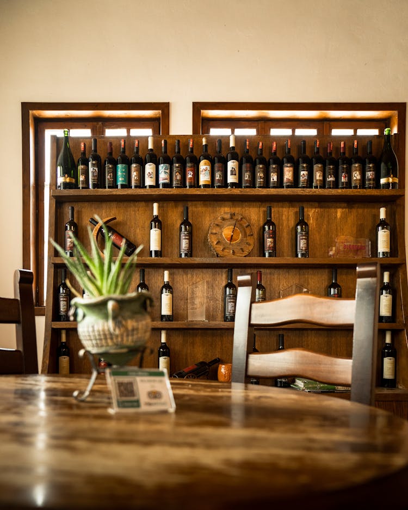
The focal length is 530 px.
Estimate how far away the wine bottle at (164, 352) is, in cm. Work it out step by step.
Opposite edges: (164, 330), (164, 370)
Real size ≈ 22.4 cm
Size in the image = 370 - 330 = 40 px
Depth = focal length * real size / size in the image = 530 * 22.4 / 40 = 296.8 cm
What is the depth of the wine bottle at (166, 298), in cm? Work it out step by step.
Opposite edges: (167, 270), (166, 321)
Real size ≈ 28.9 cm
Size in the image = sqrt((167 - 166)^2 + (321 - 270)^2) = 51 px
Depth = focal length * real size / size in the image = 530 * 28.9 / 51 = 300.3 cm
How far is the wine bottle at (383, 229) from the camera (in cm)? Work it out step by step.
Opposite edges: (383, 206), (382, 257)
Real size ≈ 28.9 cm
Size in the image = sqrt((383 - 382)^2 + (257 - 206)^2) = 51 px
Depth = focal length * real size / size in the image = 530 * 28.9 / 51 = 300.3 cm
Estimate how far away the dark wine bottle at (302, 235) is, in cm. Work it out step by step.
Opposite edges: (302, 205), (302, 258)
Real size ≈ 29.7 cm
Size in the image = 258 - 205 = 53 px
Depth = focal length * real size / size in the image = 530 * 29.7 / 53 = 297.0 cm
